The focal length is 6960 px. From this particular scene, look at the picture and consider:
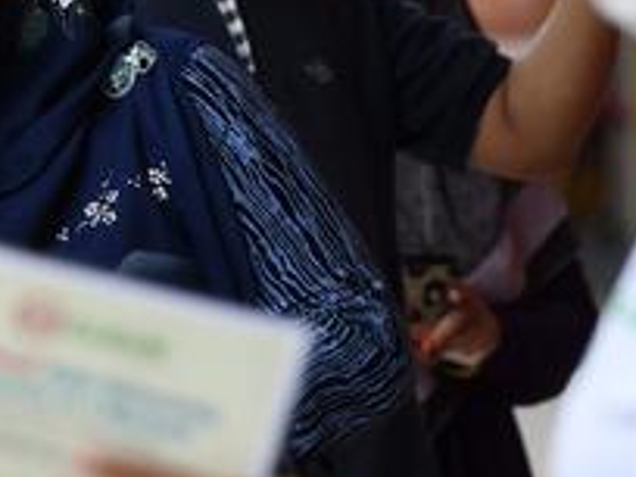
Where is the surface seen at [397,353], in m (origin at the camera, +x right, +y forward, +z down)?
(0.09, 7.55, 0.12)

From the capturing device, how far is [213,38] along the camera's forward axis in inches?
347

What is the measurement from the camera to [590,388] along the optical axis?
465 centimetres

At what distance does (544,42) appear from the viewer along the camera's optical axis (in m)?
8.45

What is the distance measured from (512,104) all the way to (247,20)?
411 millimetres

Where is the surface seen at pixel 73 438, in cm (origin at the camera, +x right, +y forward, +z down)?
(-16, 455, 13)

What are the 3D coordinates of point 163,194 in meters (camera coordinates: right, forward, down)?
(-0.16, 7.36, -0.05)

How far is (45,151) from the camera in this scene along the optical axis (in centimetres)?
729

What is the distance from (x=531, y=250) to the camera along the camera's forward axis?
35.0 feet

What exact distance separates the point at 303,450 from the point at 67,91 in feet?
1.54

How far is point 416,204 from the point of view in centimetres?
1055

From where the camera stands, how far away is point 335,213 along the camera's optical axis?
24.7ft

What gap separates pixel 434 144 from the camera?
897cm

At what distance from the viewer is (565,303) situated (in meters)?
10.5

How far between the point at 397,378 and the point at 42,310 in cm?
309

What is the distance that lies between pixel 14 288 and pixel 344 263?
9.71 ft

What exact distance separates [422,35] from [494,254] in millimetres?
1523
